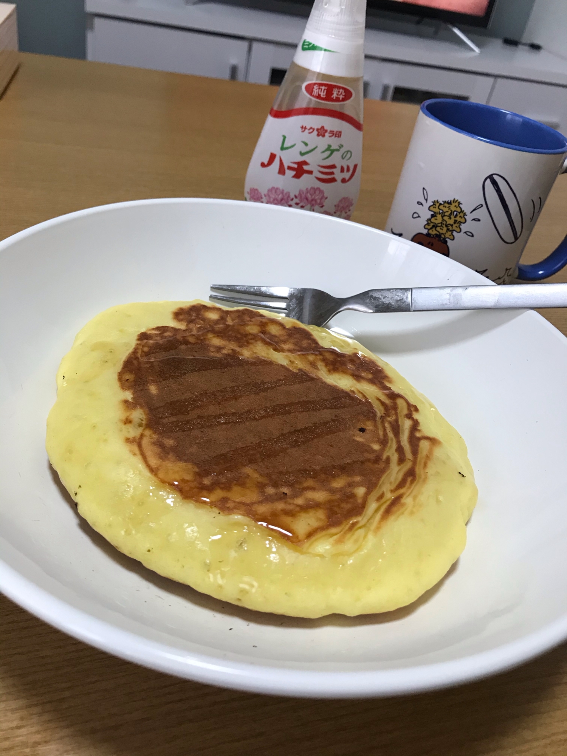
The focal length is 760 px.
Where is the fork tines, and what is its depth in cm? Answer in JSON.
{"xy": [252, 295], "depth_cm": 31.5}
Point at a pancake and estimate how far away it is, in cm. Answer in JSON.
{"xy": [258, 459], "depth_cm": 23.6}
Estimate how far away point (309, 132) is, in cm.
33.4
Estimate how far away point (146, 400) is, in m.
0.251
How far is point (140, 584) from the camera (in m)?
0.212
